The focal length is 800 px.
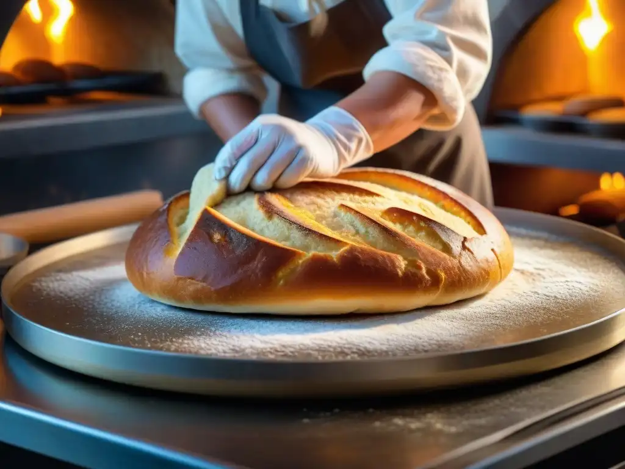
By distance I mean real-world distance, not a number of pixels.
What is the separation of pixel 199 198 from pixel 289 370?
46 centimetres

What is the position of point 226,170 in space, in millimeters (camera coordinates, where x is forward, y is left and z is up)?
(1093, 117, 87)

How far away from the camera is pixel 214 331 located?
2.84 ft

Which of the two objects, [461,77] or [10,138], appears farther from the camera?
[10,138]

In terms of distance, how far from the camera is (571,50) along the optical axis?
304 centimetres

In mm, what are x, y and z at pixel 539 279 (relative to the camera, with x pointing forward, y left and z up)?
(1037, -292, -59)

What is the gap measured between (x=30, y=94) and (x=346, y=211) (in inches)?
82.4

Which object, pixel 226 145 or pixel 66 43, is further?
pixel 66 43

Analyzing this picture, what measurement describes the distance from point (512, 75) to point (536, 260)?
187 centimetres

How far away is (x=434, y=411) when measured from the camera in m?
0.72

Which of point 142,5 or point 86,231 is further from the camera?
point 142,5

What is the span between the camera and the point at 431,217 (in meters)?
1.09

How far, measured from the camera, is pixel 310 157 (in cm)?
110

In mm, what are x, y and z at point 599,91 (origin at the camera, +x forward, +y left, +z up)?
(3066, -1095, 546)

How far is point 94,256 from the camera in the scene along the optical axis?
123 cm

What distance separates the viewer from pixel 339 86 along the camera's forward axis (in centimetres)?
168

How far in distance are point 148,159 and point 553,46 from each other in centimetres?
162

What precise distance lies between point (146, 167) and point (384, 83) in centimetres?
210

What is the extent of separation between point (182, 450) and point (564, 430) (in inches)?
12.4

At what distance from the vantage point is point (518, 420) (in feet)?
2.26

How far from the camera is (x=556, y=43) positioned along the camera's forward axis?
297 centimetres

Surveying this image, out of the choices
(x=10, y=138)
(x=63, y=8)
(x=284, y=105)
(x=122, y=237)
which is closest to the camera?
(x=122, y=237)

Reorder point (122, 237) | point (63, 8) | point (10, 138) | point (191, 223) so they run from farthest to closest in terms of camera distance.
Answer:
point (63, 8), point (10, 138), point (122, 237), point (191, 223)
